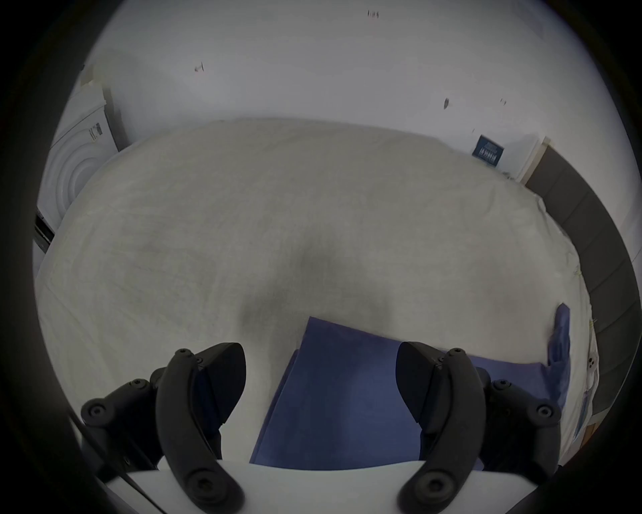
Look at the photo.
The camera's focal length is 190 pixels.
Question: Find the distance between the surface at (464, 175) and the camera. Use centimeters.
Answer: 40.3 centimetres

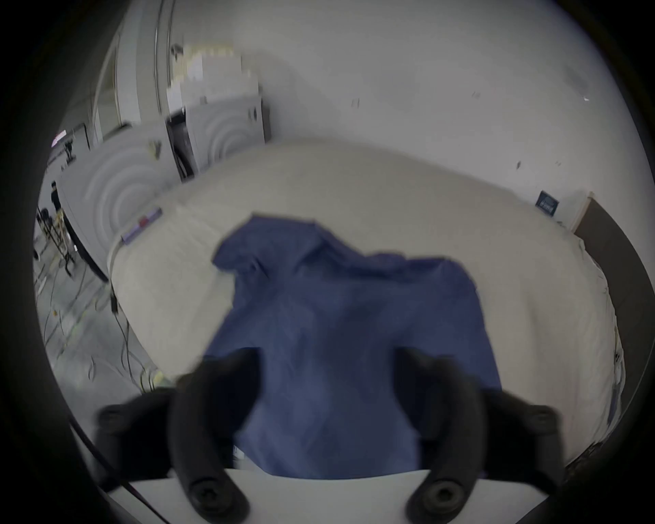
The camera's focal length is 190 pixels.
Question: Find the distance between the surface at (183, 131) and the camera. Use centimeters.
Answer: 60.5 centimetres

